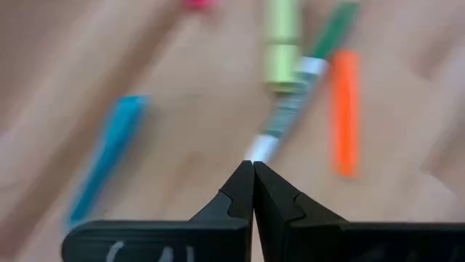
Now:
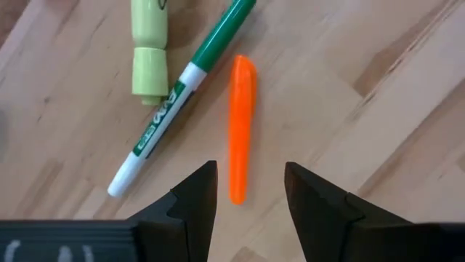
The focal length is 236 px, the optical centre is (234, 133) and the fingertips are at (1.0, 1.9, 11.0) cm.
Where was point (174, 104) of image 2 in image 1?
[309, 91]
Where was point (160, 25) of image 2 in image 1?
[297, 26]
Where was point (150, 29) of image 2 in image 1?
[290, 29]
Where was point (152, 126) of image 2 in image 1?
[289, 110]
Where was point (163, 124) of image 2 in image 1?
[297, 108]
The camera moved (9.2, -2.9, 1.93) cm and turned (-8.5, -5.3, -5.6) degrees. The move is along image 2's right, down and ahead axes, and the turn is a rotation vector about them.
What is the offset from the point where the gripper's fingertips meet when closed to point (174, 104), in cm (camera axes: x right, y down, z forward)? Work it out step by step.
Match in image 1: (309, 91)
Lens distortion: small
Corrected for the turn = (309, 91) rotated by (8.5, 5.3, 5.6) degrees = (343, 61)
Shift in x = 343 - 174 = 169 px
Pixels from centre = 343 - 234 = 109 px
Depth = (focal length * move right - pixels from centre * move ahead) / shift = (236 * 9.2 - 109 * 1.93) / 169 = (2171.2 - 210.37) / 169 = 1960.83 / 169 = 11.6 cm
Right of the camera = (x - centre x) * depth / focal length = (174 - 234) * 11.6 / 236 = -2.9 cm
Down from the camera = (y - centre y) * depth / focal length = (104 - 133) * 11.6 / 236 = -1.4 cm
Offset = (right, down, depth) - fingertips = (-2.9, -1.4, 11.6) - (1.0, 1.9, 11.0) = (-3.9, -3.3, 0.6) cm
Between the fingers? no
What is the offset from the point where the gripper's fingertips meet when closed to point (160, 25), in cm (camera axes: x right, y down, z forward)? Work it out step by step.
Match in image 1: (297, 26)
Lens distortion: small
Corrected for the turn = (297, 26) rotated by (8.5, 5.3, 5.6) degrees = (341, -15)
Shift in x = 341 - 160 = 181 px
Pixels from centre = 341 - 234 = 107 px
Depth = (focal length * move right - pixels from centre * move ahead) / shift = (236 * 9.2 - 107 * 1.93) / 181 = (2171.2 - 206.51) / 181 = 1964.69 / 181 = 10.9 cm
Right of the camera = (x - centre x) * depth / focal length = (160 - 234) * 10.9 / 236 = -3.4 cm
Down from the camera = (y - centre y) * depth / focal length = (25 - 133) * 10.9 / 236 = -5.0 cm
Offset = (right, down, depth) - fingertips = (-3.4, -5.0, 10.9) - (1.0, 1.9, 11.0) = (-4.4, -6.9, -0.1) cm
Between the fingers? no
